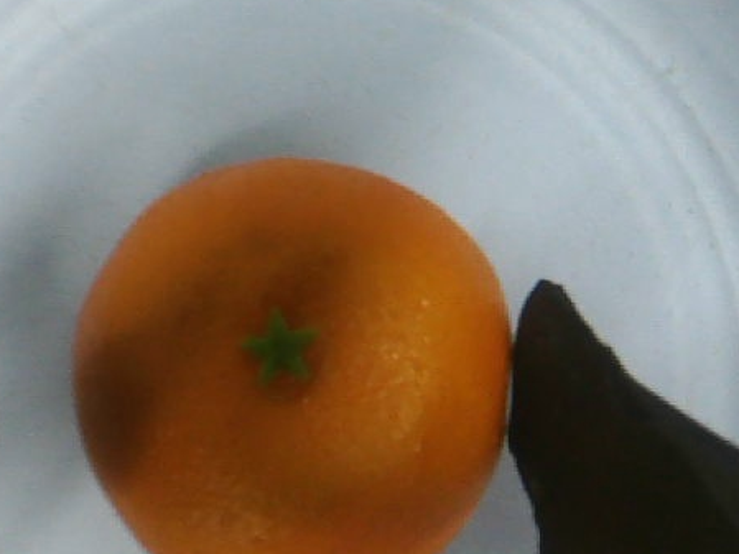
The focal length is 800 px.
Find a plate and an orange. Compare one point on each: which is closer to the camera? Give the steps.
Plate: pixel (507, 28), depth ≈ 18.0 cm
Orange: pixel (292, 346), depth ≈ 11.1 cm
Depths: 11.1 < 18.0
Closer: orange
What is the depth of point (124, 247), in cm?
13.1
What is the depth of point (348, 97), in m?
0.183
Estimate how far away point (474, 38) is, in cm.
18.3
